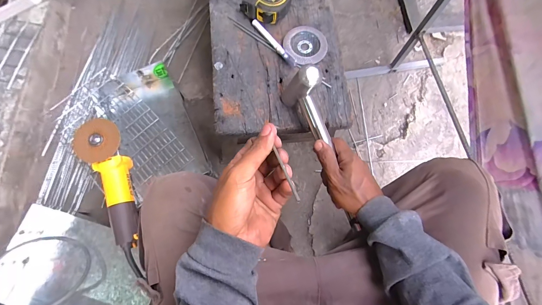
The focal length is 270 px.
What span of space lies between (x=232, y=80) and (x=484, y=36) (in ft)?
2.490

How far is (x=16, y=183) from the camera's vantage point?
2.588ft

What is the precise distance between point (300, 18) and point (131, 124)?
0.503 metres

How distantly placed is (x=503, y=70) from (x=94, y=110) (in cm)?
110.5

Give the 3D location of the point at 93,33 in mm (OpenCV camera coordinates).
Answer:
(-662, -442, 990)

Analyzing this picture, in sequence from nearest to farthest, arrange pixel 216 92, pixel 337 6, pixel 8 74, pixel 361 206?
pixel 361 206 < pixel 216 92 < pixel 8 74 < pixel 337 6

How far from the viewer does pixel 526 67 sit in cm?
65.5

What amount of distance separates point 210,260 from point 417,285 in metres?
0.237

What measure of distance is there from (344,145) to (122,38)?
38.04 inches

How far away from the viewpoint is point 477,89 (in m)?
0.749

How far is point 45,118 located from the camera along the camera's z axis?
86.8cm

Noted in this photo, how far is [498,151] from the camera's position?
0.665 metres

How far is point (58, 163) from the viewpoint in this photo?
0.842 meters

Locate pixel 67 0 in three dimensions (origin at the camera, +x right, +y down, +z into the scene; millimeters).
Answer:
(-749, -557, 980)

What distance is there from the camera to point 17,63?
842mm

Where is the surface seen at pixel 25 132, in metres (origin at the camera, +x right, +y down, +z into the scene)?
(-0.756, -0.061, 0.818)

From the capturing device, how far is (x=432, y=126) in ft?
2.943

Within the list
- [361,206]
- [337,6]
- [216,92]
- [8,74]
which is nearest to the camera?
[361,206]

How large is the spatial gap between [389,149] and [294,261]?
63.3 cm

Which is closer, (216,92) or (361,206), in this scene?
(361,206)

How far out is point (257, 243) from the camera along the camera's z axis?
0.267m

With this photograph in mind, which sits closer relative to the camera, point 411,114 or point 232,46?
point 232,46

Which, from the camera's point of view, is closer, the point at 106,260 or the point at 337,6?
the point at 106,260
